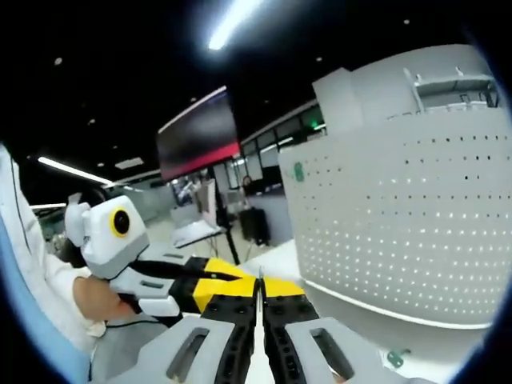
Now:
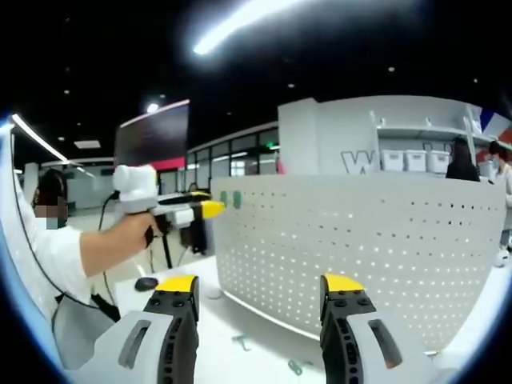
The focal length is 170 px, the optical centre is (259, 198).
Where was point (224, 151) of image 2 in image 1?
[270, 140]
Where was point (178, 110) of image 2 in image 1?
[217, 99]
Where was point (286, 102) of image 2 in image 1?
[318, 78]
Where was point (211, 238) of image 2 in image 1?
[274, 226]
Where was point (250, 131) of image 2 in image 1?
[292, 114]
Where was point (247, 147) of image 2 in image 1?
[293, 131]
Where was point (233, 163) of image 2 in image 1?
[282, 150]
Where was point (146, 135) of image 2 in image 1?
[190, 132]
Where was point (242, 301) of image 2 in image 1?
[323, 287]
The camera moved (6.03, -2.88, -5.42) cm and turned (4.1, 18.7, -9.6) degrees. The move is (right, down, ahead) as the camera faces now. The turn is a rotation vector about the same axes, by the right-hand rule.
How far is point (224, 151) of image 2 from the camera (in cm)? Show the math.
Same point in image 1: (270, 140)
Lens distortion: small
Without the rotation = (270, 140) rotated by (-4.1, -18.7, 9.6) degrees = (223, 150)
Parallax in x = 223 - 224 = -1 px, too small to triangulate
Estimated depth: about 465.9 cm
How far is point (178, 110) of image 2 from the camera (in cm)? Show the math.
Same point in image 1: (217, 99)
Lens distortion: too large to triangulate
Estimated depth: about 67.2 cm
